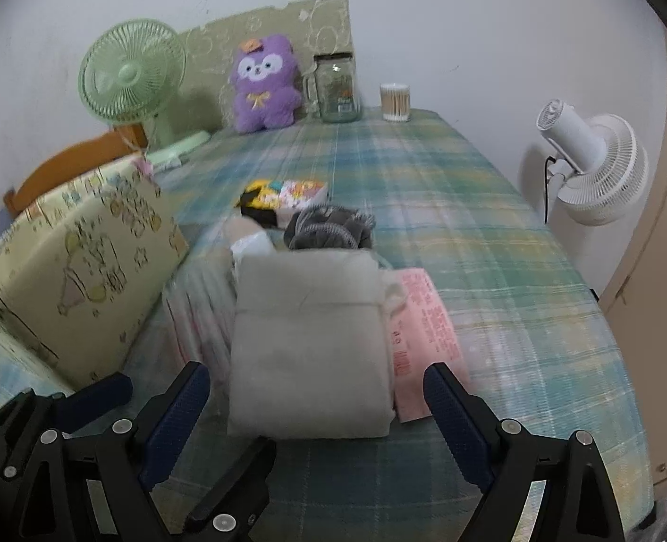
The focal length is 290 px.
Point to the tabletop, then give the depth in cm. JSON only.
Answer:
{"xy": [484, 224], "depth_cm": 22.8}

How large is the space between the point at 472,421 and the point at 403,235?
0.564 feet

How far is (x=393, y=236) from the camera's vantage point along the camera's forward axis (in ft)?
0.742

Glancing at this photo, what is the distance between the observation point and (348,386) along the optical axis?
0.109 metres

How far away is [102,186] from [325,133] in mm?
392

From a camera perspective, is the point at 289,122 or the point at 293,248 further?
the point at 289,122

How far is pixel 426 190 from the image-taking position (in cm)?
27.7

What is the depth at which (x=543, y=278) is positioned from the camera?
17.6 centimetres

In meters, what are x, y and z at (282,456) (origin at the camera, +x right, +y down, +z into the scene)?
(-0.022, 0.086, 0.113)

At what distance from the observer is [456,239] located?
217 millimetres

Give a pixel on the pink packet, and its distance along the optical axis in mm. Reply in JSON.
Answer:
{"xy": [426, 334], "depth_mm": 146}

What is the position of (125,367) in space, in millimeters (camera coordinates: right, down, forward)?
(-142, 64, 153)

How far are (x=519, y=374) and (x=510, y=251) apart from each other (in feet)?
0.353

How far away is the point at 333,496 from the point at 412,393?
0.061 m

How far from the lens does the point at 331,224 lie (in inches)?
6.91

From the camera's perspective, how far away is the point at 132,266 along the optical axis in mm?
165

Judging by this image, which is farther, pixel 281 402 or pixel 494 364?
pixel 494 364

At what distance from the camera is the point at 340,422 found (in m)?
0.104

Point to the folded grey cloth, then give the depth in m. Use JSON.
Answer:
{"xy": [309, 339], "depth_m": 0.118}

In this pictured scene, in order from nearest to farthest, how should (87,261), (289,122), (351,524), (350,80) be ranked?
(351,524)
(87,261)
(350,80)
(289,122)
